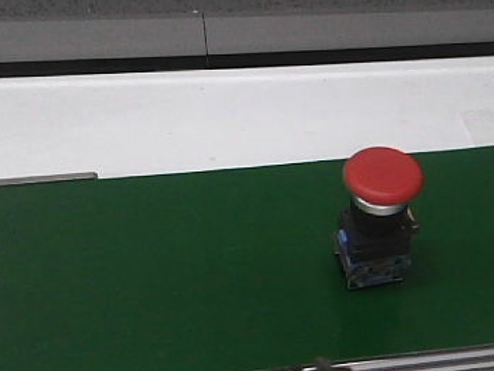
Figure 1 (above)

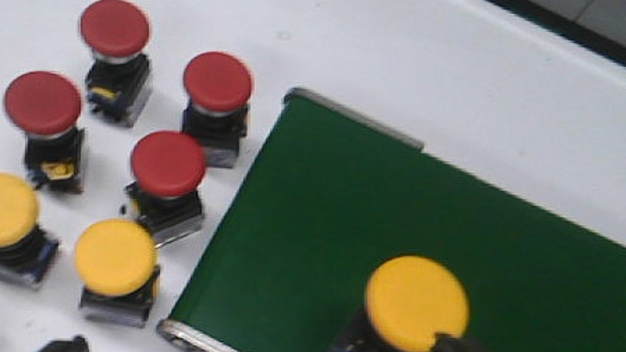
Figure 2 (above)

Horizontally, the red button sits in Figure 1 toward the right.
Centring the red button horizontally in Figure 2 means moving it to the right.
